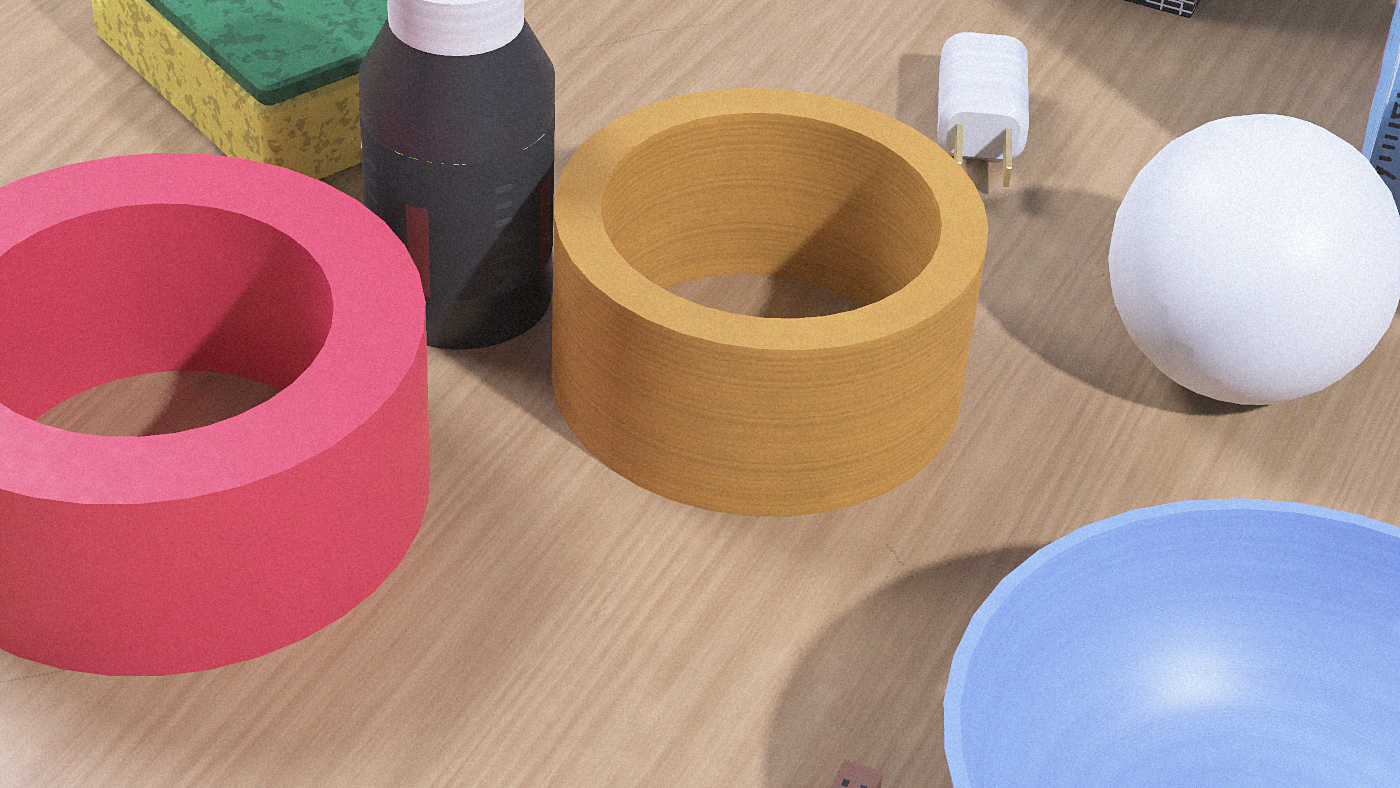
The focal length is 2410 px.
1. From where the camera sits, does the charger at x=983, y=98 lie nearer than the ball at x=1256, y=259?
No.
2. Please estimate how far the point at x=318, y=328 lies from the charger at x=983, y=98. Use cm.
19.6 cm.
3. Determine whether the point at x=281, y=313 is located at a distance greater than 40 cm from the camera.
Yes.
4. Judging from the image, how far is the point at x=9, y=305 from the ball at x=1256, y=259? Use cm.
26.9 cm.
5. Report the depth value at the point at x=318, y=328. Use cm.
52.8 cm.
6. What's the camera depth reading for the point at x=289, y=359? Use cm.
54.6 cm.
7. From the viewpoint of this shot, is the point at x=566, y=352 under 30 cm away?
No.
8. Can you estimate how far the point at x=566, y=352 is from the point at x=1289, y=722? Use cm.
17.5 cm.
